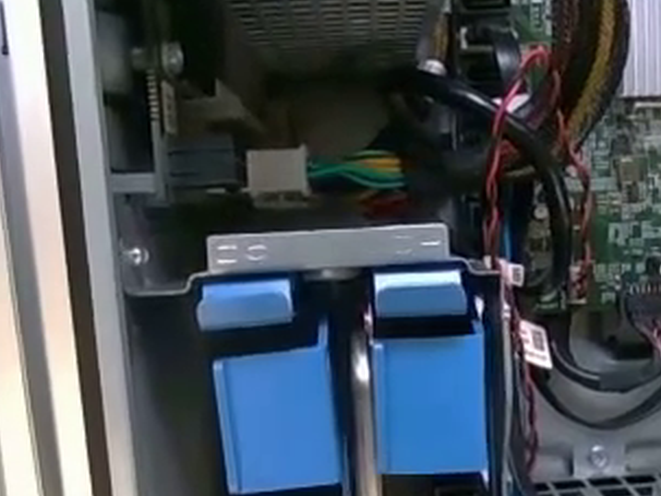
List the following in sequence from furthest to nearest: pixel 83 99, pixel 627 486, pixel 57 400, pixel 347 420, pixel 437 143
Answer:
1. pixel 57 400
2. pixel 627 486
3. pixel 437 143
4. pixel 347 420
5. pixel 83 99

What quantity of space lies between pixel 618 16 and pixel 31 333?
0.220m

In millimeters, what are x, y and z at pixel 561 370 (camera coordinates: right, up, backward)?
(81, -43, -295)

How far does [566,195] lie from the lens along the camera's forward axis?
224 mm

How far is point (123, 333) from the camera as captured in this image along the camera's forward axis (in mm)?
150

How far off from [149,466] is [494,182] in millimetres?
129

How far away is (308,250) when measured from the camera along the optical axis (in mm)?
160

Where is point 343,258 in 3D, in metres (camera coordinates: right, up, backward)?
(0.003, -0.002, -0.160)

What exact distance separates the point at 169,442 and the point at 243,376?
2.2cm

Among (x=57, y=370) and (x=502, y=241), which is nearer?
(x=502, y=241)

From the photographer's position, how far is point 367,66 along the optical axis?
274 mm

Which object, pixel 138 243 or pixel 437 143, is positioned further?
pixel 437 143

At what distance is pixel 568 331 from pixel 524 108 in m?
0.102

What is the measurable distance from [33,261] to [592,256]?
19.5 cm

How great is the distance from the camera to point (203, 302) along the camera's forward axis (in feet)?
0.522

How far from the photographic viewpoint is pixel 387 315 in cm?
16.0

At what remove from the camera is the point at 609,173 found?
29.2 centimetres

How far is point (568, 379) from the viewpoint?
0.302 m

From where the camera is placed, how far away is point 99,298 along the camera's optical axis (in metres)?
0.150

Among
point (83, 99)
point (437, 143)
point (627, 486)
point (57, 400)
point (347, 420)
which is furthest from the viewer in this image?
point (57, 400)

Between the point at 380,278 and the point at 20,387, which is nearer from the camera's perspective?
the point at 380,278

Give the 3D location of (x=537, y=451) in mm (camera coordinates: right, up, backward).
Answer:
(73, -71, -293)
